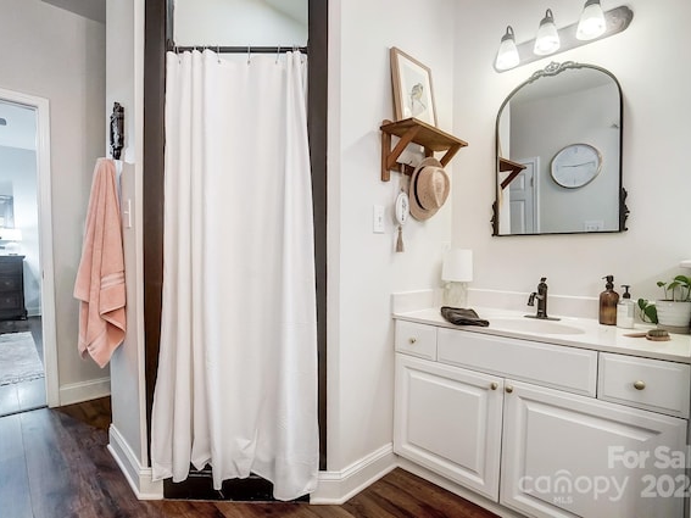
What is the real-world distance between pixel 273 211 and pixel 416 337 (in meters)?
0.92

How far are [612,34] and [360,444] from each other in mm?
2294

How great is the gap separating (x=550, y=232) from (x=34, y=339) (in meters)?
5.67

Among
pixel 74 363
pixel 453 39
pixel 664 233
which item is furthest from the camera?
pixel 74 363

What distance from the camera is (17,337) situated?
4.44 m

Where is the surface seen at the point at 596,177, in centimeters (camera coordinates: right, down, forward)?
(122, -40, 171)

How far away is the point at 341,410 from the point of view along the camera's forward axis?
5.23ft

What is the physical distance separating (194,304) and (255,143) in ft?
2.49

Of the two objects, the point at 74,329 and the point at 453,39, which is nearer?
the point at 453,39

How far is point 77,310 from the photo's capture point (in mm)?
2686

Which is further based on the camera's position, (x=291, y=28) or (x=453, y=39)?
(x=453, y=39)

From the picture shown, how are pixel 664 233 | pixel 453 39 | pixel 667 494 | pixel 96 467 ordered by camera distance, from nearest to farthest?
1. pixel 667 494
2. pixel 664 233
3. pixel 96 467
4. pixel 453 39

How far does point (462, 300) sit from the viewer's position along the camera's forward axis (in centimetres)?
203

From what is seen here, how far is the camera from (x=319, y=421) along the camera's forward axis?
5.27 ft

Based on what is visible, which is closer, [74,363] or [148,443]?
[148,443]

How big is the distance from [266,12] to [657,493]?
263 cm

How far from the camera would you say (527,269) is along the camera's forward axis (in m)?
1.95

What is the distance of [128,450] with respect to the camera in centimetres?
177

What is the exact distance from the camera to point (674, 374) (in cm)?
112

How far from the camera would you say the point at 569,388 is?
131cm

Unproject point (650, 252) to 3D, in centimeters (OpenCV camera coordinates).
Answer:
(137, -3, 158)

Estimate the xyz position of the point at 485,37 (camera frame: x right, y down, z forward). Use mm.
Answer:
(834, -1320, 2089)

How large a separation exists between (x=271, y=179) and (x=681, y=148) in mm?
1769
